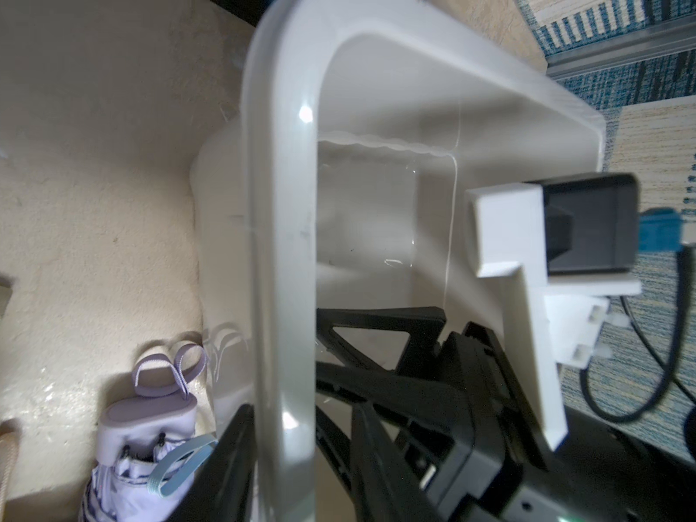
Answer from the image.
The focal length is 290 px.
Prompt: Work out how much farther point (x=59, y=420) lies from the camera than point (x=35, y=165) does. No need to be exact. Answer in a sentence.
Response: It's 2 cm farther away.

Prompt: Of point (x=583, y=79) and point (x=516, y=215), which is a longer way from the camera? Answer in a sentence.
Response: The more distant is point (x=583, y=79).

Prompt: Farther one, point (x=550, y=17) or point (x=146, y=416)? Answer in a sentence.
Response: That's point (x=550, y=17).

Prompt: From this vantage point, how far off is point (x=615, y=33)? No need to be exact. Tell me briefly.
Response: About 53 cm from the camera.

